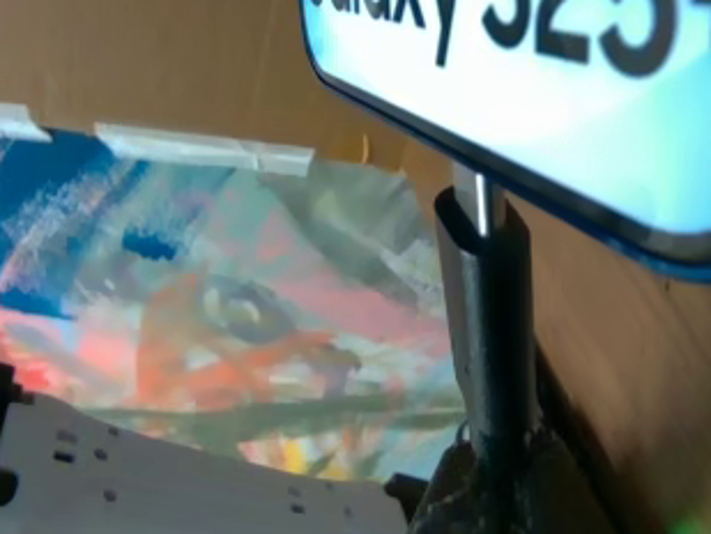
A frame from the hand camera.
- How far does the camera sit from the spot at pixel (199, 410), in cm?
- I'd say 114.1 cm.
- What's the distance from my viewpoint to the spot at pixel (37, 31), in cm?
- About 76.9 cm.
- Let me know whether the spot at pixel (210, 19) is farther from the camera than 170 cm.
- no
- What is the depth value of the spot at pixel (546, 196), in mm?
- Roughly 45 mm.
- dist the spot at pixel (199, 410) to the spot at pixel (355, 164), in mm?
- About 458 mm.
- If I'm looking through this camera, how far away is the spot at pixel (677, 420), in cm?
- Its depth is about 41.4 cm.
